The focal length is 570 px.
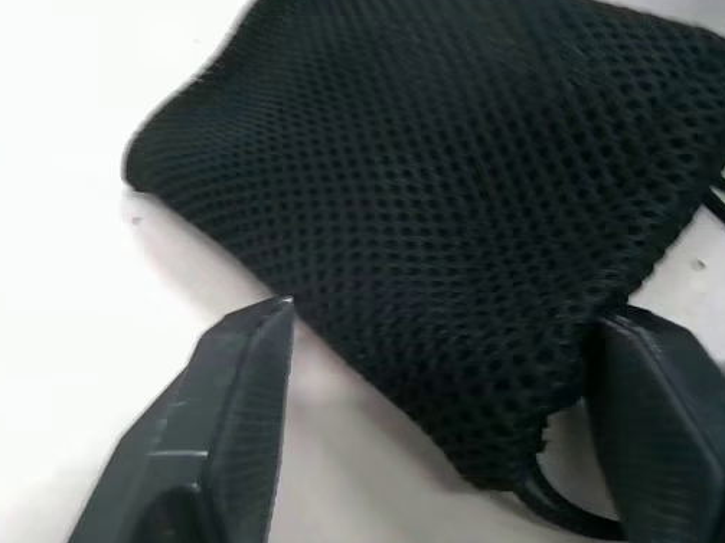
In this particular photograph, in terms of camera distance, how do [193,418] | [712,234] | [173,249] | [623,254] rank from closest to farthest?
[193,418]
[623,254]
[712,234]
[173,249]

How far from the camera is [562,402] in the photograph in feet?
0.272

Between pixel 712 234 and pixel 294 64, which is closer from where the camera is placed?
pixel 712 234

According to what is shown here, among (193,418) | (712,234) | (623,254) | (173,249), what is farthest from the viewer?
(173,249)

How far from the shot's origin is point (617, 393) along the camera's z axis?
0.077 m

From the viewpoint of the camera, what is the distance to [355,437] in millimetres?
105

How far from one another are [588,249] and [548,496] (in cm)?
3.9

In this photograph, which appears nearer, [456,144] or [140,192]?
[456,144]

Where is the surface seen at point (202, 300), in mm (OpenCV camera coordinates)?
(-37, 7, 133)

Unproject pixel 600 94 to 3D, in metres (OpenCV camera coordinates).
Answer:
(0.045, -0.034, 0.106)

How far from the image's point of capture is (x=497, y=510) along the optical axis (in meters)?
0.091

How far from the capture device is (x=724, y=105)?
0.323 feet

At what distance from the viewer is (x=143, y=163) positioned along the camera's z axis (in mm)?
154

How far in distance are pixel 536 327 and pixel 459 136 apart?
47 millimetres

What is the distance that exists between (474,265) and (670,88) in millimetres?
49

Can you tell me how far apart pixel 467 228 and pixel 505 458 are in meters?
0.042

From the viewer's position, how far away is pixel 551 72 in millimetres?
113

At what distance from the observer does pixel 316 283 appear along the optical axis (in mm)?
111

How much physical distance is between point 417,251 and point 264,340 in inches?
1.46

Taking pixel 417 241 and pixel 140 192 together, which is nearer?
pixel 417 241

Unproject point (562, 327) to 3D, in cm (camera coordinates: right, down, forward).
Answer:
(3.0, 0.8, 8.4)

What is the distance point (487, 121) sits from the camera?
114 mm

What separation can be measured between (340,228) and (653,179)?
0.189 feet
